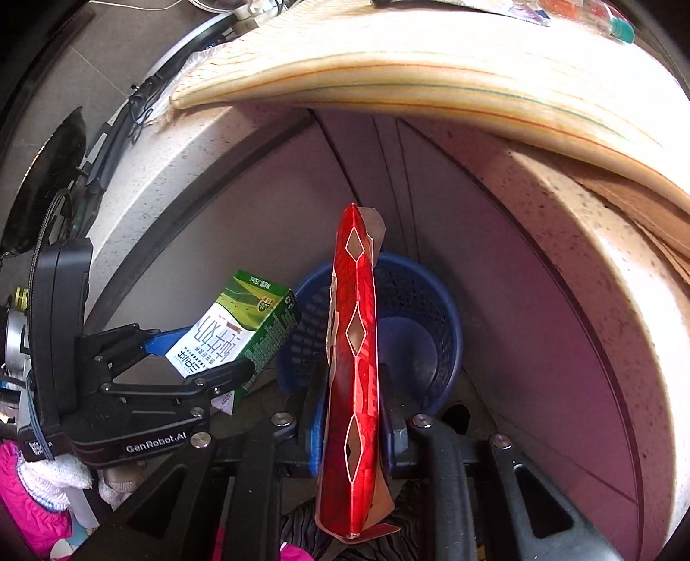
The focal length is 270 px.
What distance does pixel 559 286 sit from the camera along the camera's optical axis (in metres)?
0.113

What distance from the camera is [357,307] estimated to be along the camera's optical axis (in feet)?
0.314

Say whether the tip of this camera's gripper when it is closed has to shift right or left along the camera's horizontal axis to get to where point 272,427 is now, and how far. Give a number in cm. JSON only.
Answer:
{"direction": "left", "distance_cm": 2.4}

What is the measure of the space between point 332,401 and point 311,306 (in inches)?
12.45

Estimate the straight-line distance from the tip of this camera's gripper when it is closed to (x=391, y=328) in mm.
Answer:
369

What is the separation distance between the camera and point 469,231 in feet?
0.651

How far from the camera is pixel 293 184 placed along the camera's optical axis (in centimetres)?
25.1

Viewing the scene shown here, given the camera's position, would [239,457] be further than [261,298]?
No

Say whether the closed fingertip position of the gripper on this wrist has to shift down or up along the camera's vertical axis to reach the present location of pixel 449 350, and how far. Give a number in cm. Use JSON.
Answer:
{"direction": "down", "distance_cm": 2.8}

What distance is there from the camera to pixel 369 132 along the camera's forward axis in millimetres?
234

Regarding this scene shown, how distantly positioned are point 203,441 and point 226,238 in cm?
24.5

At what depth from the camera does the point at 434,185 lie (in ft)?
0.672

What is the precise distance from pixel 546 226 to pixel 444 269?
0.895ft

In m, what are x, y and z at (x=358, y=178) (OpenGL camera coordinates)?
(0.012, 0.140, -0.287)

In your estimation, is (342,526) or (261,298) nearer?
(342,526)

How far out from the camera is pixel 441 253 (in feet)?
1.029

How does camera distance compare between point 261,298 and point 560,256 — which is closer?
point 560,256

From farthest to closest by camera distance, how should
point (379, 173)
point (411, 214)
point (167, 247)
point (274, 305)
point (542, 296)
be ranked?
point (411, 214), point (379, 173), point (167, 247), point (274, 305), point (542, 296)

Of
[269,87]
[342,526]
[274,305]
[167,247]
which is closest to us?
[342,526]

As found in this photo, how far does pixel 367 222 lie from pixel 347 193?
202 mm

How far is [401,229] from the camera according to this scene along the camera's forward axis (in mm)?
425

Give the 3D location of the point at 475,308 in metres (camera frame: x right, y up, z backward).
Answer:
(0.155, -0.012, -0.298)

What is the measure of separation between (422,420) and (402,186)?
0.903 feet

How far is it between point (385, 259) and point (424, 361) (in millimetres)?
222

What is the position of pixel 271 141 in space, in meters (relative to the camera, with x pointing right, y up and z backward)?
(-0.066, 0.136, -0.195)

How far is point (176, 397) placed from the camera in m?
0.111

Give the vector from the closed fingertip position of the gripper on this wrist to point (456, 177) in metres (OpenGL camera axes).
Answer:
(0.074, 0.121, -0.031)
